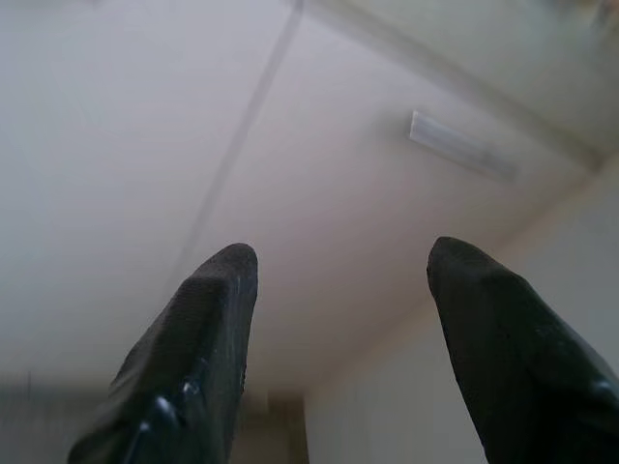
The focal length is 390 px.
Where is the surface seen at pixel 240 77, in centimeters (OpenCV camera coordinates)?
(-6.2, -13.3, 34.9)

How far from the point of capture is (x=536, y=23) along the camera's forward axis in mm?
340

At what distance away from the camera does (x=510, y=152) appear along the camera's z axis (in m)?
0.434

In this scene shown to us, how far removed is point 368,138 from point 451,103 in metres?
0.086

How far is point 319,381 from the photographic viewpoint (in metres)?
0.865

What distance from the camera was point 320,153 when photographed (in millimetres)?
416

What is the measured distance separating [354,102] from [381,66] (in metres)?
0.041

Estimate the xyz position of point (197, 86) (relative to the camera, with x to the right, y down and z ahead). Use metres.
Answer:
(-0.100, -0.125, 0.348)

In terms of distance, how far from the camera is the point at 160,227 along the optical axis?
0.468m

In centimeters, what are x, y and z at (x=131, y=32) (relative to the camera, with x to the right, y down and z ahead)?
(-14.1, -15.3, 30.7)

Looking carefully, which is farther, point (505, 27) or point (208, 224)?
point (208, 224)

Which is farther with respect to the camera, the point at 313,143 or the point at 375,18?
the point at 313,143

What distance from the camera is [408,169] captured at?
438mm

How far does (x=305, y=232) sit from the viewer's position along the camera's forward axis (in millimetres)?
502

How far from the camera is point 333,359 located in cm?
81.0

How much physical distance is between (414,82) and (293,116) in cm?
11.9

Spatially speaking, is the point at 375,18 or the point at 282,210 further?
the point at 282,210

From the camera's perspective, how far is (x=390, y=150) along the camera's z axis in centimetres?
41.7

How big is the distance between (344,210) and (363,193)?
0.108ft

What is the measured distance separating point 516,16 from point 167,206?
1.279 feet

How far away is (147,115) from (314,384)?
69.9 centimetres
